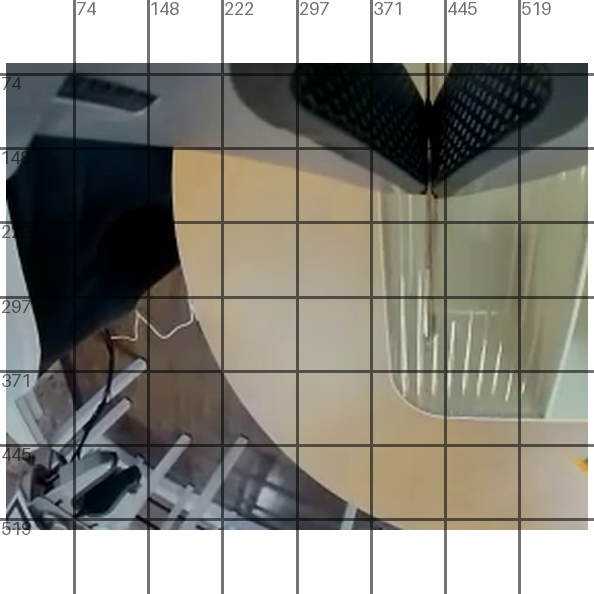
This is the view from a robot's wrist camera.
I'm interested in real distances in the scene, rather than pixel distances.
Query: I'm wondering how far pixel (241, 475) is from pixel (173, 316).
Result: 1.16m.
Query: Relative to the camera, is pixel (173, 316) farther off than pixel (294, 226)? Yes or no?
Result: Yes.
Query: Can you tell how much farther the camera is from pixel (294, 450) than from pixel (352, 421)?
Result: 0.06m.
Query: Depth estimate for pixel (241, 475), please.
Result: 1.99m.
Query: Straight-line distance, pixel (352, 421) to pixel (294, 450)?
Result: 0.11m.
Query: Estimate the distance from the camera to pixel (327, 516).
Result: 1.84m.
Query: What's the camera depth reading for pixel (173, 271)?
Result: 1.47m.
